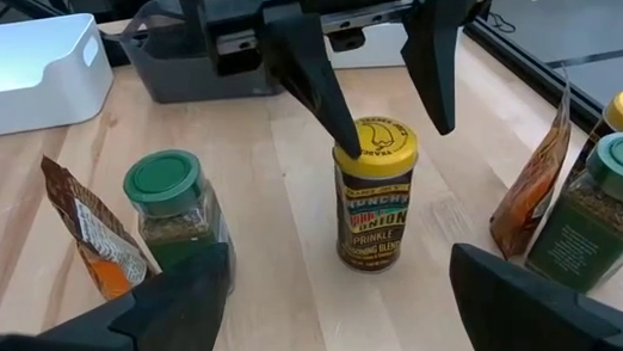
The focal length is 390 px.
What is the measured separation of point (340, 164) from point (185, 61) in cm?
29.3

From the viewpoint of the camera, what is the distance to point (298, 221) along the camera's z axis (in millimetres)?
329

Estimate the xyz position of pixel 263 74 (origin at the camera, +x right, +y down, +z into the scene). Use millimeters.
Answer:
(-57, -118, 458)

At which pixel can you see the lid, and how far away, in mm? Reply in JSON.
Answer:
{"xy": [375, 135], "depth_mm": 233}

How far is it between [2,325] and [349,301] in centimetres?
25.3

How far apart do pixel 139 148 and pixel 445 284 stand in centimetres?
33.5

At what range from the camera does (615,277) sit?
0.890 feet

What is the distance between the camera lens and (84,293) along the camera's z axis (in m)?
0.29

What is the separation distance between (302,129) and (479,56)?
26.5cm

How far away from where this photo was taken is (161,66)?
0.45 m

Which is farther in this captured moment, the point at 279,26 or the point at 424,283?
the point at 424,283

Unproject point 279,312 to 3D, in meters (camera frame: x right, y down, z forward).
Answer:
(-0.022, 0.096, 0.269)

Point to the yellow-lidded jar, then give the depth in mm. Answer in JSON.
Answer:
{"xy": [374, 202], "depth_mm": 235}

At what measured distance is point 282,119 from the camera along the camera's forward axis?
0.44 metres

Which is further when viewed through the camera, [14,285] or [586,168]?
[14,285]

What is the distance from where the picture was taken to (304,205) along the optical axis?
0.34 meters

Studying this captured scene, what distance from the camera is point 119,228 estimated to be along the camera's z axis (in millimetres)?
254

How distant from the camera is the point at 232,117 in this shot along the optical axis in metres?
0.45

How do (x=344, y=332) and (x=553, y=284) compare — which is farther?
(x=344, y=332)
